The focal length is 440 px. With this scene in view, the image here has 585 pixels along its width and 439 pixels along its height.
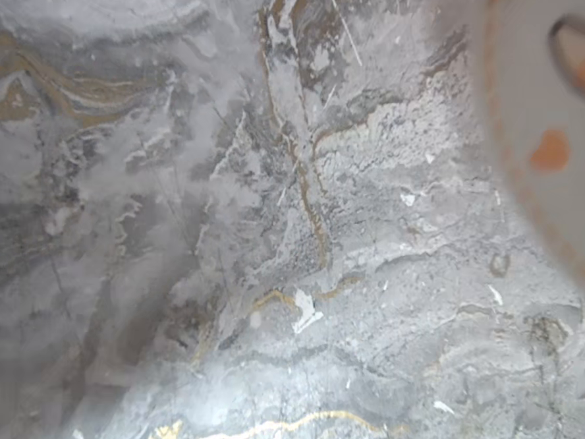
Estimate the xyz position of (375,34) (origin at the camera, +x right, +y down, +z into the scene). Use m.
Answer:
(0.030, -0.062, 0.166)

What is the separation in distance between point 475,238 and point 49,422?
16.9 centimetres

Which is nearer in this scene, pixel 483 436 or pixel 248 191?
pixel 248 191

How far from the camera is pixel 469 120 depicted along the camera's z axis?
190 mm

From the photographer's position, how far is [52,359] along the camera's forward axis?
115 mm

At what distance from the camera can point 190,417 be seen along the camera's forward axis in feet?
0.433

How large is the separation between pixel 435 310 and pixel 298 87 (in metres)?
0.100

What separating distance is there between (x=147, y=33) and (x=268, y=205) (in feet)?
0.187

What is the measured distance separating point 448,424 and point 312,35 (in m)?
0.157

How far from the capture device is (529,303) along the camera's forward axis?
0.211 metres

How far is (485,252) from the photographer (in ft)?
0.640

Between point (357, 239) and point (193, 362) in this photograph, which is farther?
point (357, 239)

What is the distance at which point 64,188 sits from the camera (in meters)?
0.118

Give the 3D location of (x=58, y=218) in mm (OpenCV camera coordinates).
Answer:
(-60, 0, 117)

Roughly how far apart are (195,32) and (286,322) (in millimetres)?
88

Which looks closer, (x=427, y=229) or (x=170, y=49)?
(x=170, y=49)

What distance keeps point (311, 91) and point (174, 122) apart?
0.157 ft

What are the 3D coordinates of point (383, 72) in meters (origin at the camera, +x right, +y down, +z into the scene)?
(0.034, -0.050, 0.168)

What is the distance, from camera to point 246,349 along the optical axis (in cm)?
14.1

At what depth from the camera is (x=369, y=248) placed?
165 mm

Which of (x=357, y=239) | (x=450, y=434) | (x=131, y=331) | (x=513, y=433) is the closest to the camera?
(x=131, y=331)

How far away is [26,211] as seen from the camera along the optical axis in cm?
11.4

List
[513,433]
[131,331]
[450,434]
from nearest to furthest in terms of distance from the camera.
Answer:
1. [131,331]
2. [450,434]
3. [513,433]
